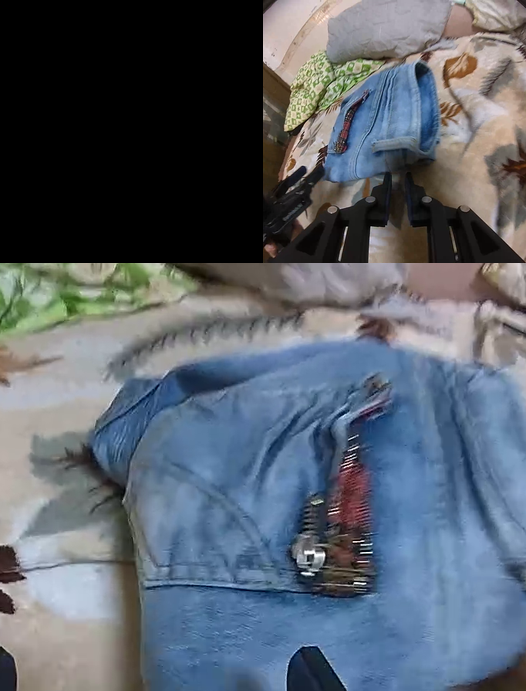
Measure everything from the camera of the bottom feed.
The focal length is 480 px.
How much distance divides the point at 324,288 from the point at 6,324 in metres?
0.304

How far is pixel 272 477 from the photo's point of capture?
18.4 centimetres

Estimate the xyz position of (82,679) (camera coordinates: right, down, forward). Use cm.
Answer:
(-7.0, 8.1, 16.7)

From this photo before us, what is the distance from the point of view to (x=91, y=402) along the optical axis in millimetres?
311

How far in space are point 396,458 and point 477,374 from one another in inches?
3.69

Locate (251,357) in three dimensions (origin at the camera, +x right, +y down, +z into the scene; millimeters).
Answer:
(-4, -61, 241)

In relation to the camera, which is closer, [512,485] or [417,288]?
[512,485]

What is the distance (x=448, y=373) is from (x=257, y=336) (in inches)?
8.31

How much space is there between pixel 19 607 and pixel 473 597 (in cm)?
19.0

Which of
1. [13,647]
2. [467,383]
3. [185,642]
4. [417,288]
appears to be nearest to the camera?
[185,642]

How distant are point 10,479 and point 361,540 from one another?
19.6 centimetres

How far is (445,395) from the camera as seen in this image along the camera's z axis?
23.8 centimetres

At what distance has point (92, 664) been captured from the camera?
0.568 feet

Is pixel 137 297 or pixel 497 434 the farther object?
pixel 137 297

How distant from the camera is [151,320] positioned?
16.71 inches

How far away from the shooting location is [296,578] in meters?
0.159

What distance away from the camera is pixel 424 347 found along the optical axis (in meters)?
0.450

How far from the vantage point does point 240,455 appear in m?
0.193

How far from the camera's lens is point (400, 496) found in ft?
0.624

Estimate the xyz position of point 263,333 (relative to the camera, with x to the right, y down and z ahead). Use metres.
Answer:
(0.005, -0.130, 0.421)

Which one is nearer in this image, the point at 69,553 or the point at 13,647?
the point at 13,647

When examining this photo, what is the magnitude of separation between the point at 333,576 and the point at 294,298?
35.7 centimetres

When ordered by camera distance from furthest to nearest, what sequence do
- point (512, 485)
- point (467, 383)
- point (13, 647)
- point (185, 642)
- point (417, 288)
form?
point (417, 288) → point (467, 383) → point (512, 485) → point (13, 647) → point (185, 642)
